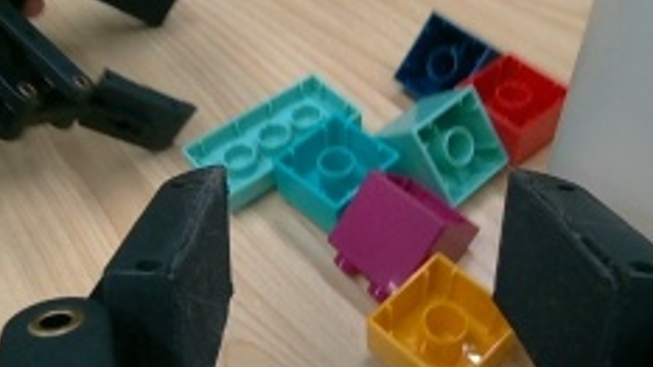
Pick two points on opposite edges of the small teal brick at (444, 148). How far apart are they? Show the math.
True size ≈ 3.6 cm
Edges: (408, 175), (487, 116)
Size in the image = √((487 - 408)² + (175 - 116)²) = 99 px
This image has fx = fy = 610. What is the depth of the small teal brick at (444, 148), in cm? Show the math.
Depth = focal length · true size / size in the image = 610 · 3.6 / 99 = 22.2 cm
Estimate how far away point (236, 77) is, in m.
0.277
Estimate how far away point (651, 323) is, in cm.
7.4
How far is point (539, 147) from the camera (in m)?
0.232
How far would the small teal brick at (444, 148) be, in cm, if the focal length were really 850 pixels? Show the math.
Depth = focal length · true size / size in the image = 850 · 3.6 / 99 = 30.9 cm
